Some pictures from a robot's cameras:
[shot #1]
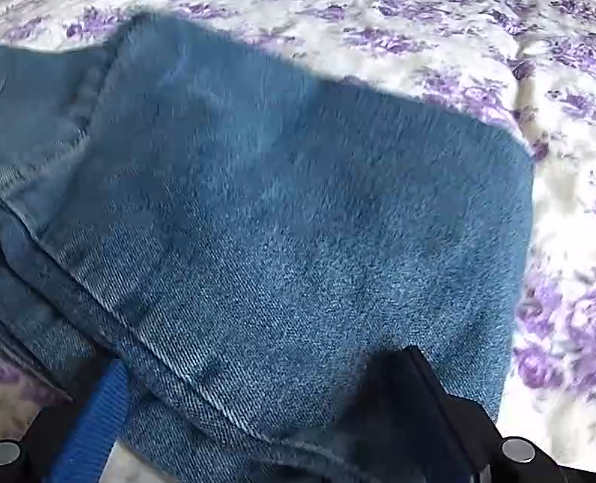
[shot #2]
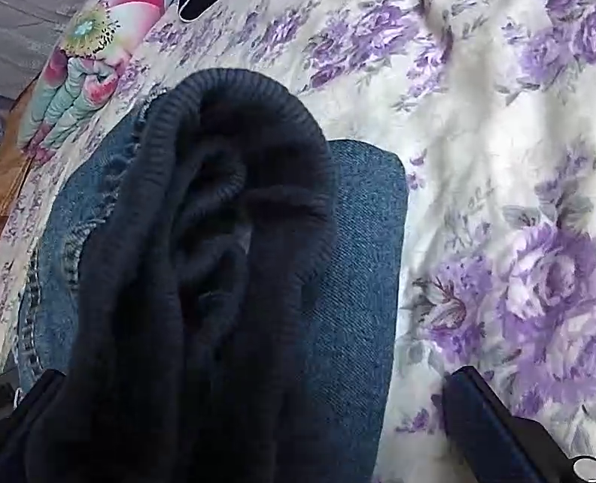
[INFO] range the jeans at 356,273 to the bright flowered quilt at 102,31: 56.3 cm
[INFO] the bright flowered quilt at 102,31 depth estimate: 52.3 cm
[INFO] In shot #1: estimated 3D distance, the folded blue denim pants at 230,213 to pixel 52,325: 6.3 cm
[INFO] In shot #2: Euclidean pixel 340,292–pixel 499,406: 4.7 cm
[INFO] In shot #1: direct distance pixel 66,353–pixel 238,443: 5.6 cm
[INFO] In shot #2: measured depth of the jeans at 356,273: 11.6 cm
